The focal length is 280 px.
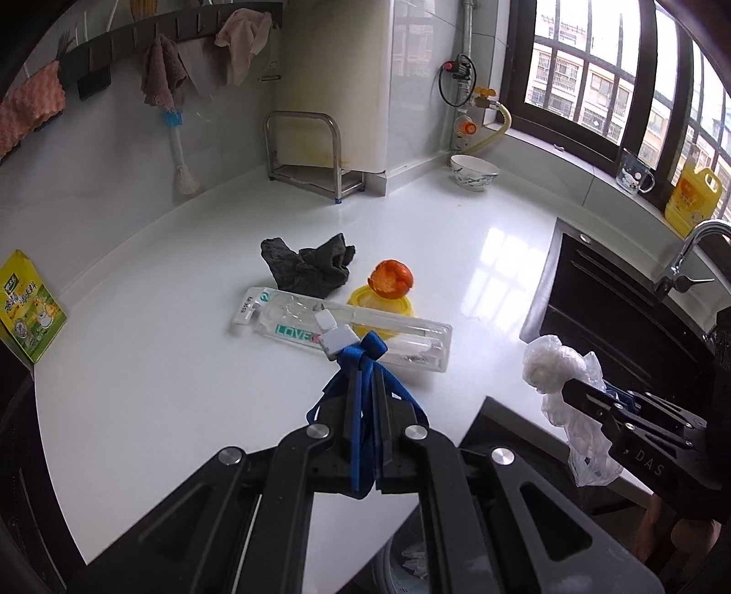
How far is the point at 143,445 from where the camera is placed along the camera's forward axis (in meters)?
0.192

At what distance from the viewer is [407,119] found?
461mm

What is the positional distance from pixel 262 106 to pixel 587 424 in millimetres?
702

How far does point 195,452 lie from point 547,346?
311mm

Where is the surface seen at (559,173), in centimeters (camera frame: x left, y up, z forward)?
(-48.1, 32.9, 51.5)

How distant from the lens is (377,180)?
508mm

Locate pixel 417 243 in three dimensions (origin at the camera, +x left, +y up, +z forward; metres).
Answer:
(-0.080, 0.097, 0.420)

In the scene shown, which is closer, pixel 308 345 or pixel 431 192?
pixel 308 345

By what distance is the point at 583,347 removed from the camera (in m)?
0.529

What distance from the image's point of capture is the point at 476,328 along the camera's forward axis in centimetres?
31.4

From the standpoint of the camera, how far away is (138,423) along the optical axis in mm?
207

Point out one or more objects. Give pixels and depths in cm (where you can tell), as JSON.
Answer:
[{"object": "clear toothbrush package", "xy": [422, 340]}, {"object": "patterned bowl", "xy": [473, 172], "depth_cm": 51.5}, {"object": "steel rack", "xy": [306, 156], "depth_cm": 47.8}, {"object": "wall rail", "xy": [169, 28]}, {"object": "blue strap", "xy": [361, 393]}, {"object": "crumpled dark grey cloth", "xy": [311, 267], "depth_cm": 31.9}]

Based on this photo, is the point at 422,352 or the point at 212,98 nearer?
the point at 422,352

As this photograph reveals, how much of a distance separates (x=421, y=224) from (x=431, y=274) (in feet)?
0.427

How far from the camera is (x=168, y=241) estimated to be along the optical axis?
0.419m

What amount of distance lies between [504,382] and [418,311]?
0.424ft

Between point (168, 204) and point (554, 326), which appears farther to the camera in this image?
point (554, 326)

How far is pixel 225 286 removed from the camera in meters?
0.345
